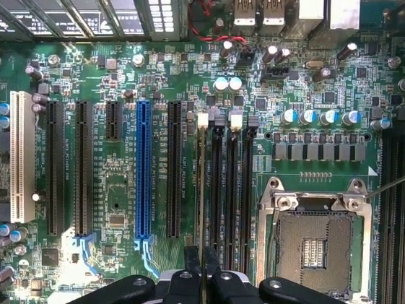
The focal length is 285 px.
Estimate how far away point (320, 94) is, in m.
0.189
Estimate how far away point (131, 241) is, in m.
0.196
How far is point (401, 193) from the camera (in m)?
0.188
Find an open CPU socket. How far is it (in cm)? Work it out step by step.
Location: (315, 246)
Edges: (257, 239), (370, 243)
Size in the image = sqrt((370 - 257)^2 + (243 - 239)^2) = 113 px
Actual size ≈ 7.7 cm
Depth = focal length * actual size / size in the image = 285 * 7.7 / 113 = 19.4 cm
